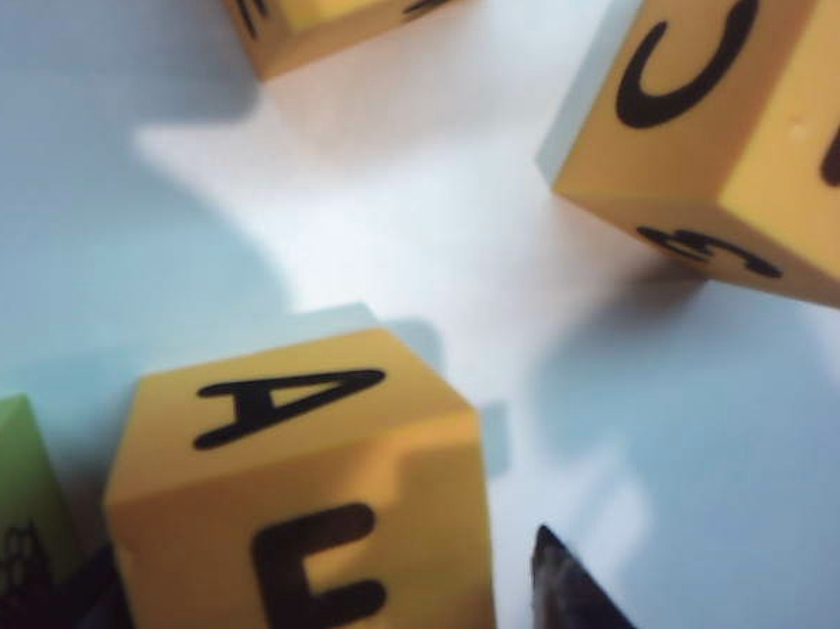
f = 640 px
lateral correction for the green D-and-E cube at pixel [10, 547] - Left.
